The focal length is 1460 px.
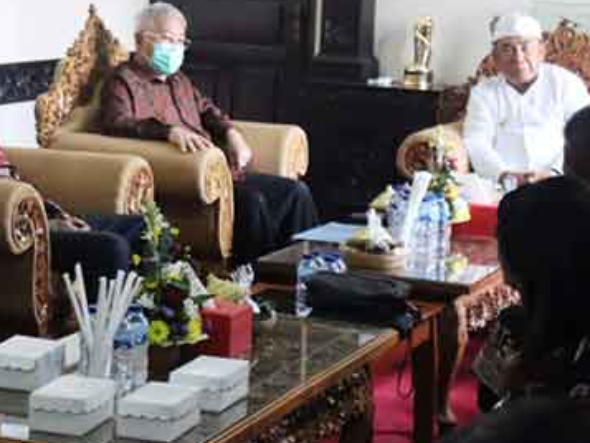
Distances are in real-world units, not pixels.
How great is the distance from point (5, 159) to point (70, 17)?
5.44 ft

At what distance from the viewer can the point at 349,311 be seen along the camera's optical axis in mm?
3589

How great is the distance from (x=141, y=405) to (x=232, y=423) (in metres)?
0.21

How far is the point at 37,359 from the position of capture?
2.78m

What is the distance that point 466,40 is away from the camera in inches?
272

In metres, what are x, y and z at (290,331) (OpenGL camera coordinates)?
(-0.01, -0.25, -3.38)

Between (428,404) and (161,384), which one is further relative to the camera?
(428,404)

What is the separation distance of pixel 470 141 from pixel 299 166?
70 centimetres

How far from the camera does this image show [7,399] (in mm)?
2764

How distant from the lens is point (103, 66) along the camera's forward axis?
5.65m

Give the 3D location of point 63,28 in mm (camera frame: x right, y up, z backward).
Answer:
(-980, 816, -6186)

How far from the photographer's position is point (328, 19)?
6.94 metres

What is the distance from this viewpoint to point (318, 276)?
3704mm

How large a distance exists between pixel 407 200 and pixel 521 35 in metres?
1.64

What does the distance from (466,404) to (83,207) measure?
144cm

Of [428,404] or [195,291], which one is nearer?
[195,291]

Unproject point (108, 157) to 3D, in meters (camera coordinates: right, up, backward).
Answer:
(-0.63, 0.22, -4.96)

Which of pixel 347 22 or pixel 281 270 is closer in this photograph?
pixel 281 270

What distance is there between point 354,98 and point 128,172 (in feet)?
6.89

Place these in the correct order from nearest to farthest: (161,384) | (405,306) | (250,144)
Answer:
(161,384)
(405,306)
(250,144)

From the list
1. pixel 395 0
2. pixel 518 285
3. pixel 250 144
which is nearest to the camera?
pixel 518 285

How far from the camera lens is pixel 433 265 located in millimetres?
4335

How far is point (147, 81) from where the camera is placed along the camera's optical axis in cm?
562
